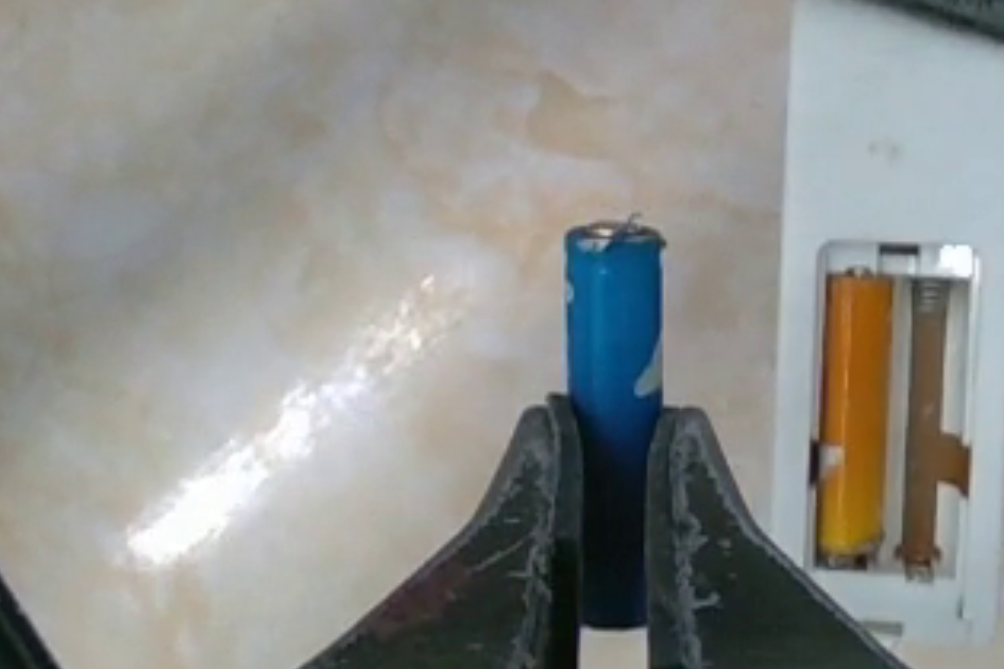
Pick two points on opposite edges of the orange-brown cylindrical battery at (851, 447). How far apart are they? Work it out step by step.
True span ≈ 4.4 cm
Edge pixels: (847, 563), (859, 276)
Span in pixels = √((859 - 847)² + (563 - 276)²) = 287 px
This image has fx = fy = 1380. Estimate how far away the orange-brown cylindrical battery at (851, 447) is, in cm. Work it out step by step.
Distance = focal length · true span / span in pixels = 1380 · 4.4 / 287 = 21.2 cm
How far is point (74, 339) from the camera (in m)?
0.479
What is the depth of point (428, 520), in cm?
44.4
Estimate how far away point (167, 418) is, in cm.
46.5
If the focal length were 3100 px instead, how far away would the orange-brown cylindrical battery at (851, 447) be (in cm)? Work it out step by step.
Distance = focal length · true span / span in pixels = 3100 · 4.4 / 287 = 47.5 cm
